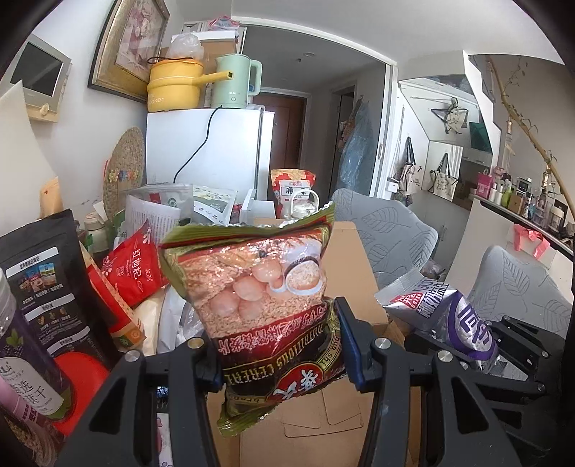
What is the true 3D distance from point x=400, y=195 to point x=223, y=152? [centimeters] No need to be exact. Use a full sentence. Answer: The vector from point x=400, y=195 to point x=223, y=152 has a length of 162cm.
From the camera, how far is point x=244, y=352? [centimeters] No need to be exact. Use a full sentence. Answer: Seen from the camera, point x=244, y=352 lies at a depth of 7cm.
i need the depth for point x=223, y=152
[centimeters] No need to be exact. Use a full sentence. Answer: From where the picture was taken, point x=223, y=152 is about 76cm away.
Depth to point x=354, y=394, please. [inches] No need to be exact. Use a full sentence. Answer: Point x=354, y=394 lies at roughly 11in from the camera.
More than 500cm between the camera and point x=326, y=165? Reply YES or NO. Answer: NO
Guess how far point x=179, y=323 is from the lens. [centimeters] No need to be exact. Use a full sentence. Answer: Measured from the camera, point x=179, y=323 is 27cm away.
